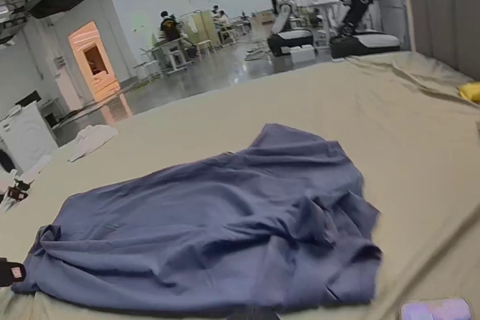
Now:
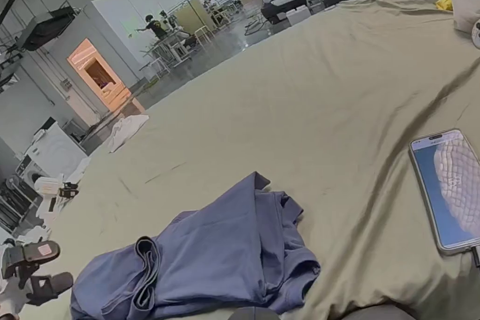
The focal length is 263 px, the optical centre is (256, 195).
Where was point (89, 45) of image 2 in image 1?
[93, 29]
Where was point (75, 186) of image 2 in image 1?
[26, 188]
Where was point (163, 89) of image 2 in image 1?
[152, 94]
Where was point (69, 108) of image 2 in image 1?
[55, 87]
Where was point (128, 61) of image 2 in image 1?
[125, 55]
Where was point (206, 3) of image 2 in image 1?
[216, 18]
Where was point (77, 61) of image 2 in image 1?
[77, 41]
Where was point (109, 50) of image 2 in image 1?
[111, 40]
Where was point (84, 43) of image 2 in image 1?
[89, 25]
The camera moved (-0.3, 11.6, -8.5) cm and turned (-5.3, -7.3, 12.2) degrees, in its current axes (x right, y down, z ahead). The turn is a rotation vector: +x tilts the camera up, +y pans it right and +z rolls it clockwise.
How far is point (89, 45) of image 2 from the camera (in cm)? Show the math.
In image 1: (93, 29)
Lens distortion: too large to triangulate
Depth by eye ~ 563.5 cm
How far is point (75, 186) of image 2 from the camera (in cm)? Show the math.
In image 1: (26, 188)
Lens distortion: too large to triangulate
Depth by eye ~ 105.3 cm
